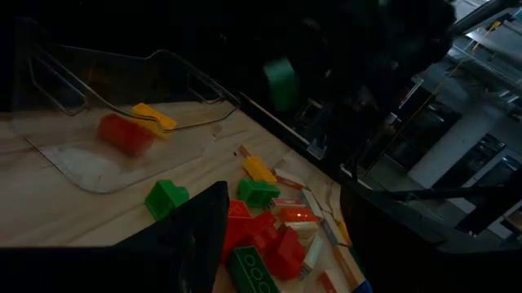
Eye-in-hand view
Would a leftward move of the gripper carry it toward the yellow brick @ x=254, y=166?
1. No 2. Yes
2
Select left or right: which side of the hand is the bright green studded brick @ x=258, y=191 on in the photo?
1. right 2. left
2
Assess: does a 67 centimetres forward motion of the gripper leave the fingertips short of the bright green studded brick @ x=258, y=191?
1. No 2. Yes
1
